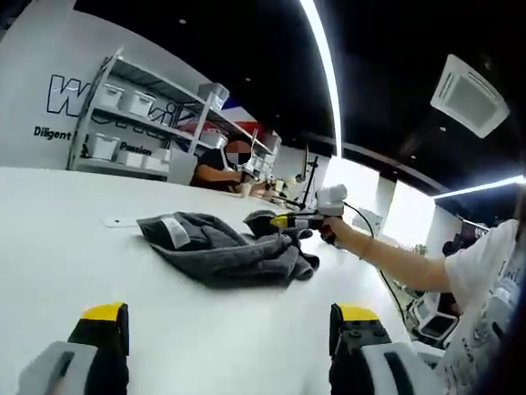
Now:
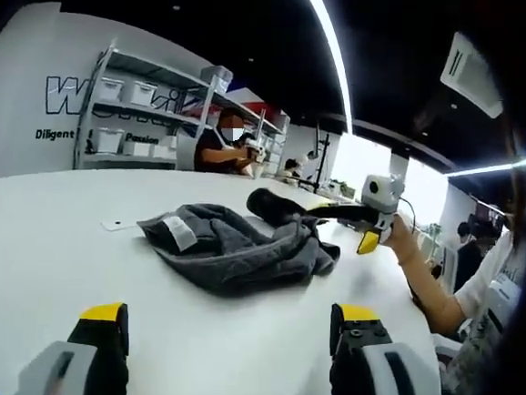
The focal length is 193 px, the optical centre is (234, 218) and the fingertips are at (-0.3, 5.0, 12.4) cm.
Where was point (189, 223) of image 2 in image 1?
[183, 226]
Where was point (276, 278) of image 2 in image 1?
[260, 275]
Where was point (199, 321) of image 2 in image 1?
[193, 313]
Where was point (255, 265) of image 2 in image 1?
[241, 259]
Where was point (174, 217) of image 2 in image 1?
[171, 218]
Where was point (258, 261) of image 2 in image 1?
[244, 257]
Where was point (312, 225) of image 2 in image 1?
[294, 236]
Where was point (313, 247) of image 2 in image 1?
[293, 253]
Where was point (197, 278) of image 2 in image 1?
[191, 270]
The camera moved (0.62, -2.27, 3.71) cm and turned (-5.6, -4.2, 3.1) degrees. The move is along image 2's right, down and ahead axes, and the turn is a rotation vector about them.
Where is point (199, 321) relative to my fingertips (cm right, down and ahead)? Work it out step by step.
Same point in image 1: (193, 313)
Lens distortion: too large to triangulate
Depth ≈ 16.5 cm
Right of the camera ≈ -3.4 cm
Down from the camera ≈ 10.0 cm
Offset = (right, down, depth) − fingertips = (-3.4, 10.0, 16.5) − (-0.3, 5.0, 12.4) = (-3.1, 5.0, 4.1) cm
If I closed now, would that point be between the fingertips? no
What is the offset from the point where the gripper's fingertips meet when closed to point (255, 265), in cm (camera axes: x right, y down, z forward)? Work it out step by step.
Same point in image 1: (241, 259)
Lens distortion: small
Without the rotation = (241, 259) rotated by (5.6, 4.2, -3.1) degrees = (257, 239)
Shift in y = 239 − 265 = -26 px
Pixels from centre = 239 − 218 = 21 px
Depth = (focal length × move down − pixels from centre × move ahead) / shift = (193 × (-2.27) − 21 × 3.71) / (-26) = (-438.11 − 77.91) / (-26) = -516.02 / (-26) = 19.8 cm
Right of the camera = (x − centre x) × depth / focal length = (255 − 234) × 19.8 / 193 = 2.2 cm
Down from the camera = (y − centre y) × depth / focal length = (265 − 218) × 19.8 / 193 = 4.8 cm
Offset = (right, down, depth) − fingertips = (2.2, 4.8, 19.8) − (-0.3, 5.0, 12.4) = (2.5, -0.2, 7.4) cm
If I closed now, would that point be between the fingertips? no
